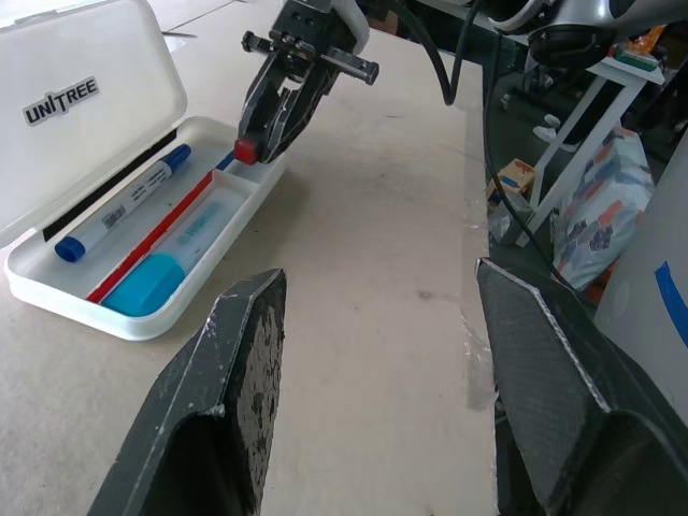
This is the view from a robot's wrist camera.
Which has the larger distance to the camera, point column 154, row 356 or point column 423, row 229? point column 423, row 229
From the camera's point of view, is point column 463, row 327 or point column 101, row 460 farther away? point column 463, row 327
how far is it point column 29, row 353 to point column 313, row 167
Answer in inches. 9
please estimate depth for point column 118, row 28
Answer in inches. 10
